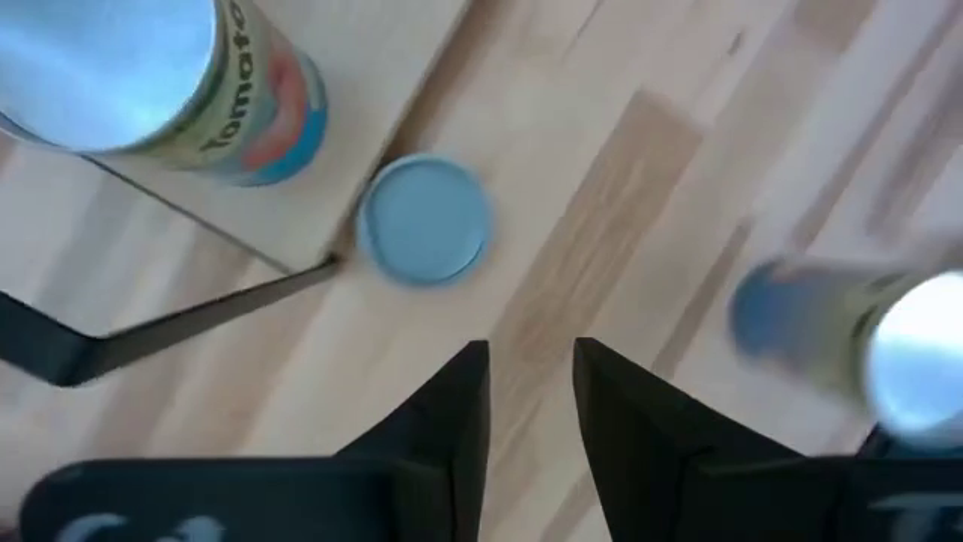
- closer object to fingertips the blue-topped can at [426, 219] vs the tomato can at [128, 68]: the tomato can
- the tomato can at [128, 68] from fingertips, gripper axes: left 0.100 m, up 0.063 m and forward 0.034 m
